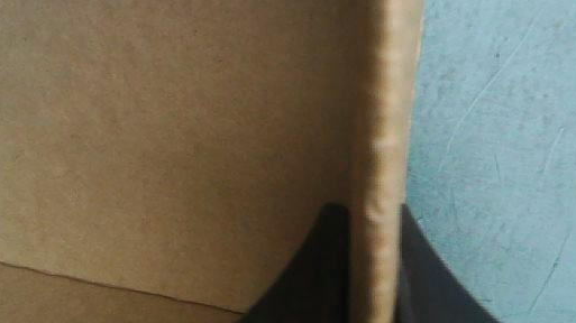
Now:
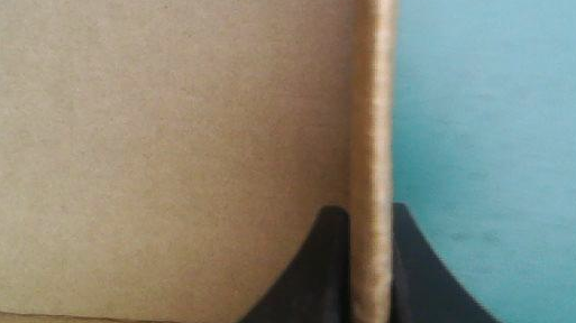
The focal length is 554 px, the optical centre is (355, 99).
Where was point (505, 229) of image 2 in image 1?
out of view
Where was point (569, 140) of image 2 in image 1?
out of view
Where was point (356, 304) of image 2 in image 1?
on the gripper
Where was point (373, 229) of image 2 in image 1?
moved
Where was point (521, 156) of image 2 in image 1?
out of view
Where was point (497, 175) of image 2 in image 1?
out of view
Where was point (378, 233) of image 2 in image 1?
moved
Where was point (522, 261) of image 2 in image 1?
out of view
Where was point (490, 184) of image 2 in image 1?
out of view
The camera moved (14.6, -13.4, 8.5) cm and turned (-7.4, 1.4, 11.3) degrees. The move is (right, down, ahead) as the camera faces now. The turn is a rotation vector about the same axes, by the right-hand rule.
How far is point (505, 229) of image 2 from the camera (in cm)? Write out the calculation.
Match in image 1: out of view, so can't triangulate
Estimated depth ~ 19.3 cm
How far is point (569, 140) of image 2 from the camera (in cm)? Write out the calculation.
Match in image 1: out of view, so can't triangulate
Estimated depth ~ 19.1 cm
